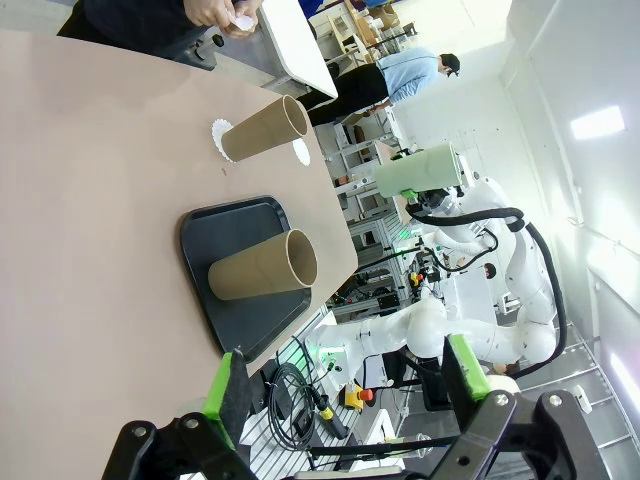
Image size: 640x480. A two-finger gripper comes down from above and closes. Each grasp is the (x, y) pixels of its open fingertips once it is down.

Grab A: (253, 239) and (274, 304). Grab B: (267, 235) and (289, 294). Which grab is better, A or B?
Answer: B

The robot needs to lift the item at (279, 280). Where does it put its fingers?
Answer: [[266, 235], [285, 296]]

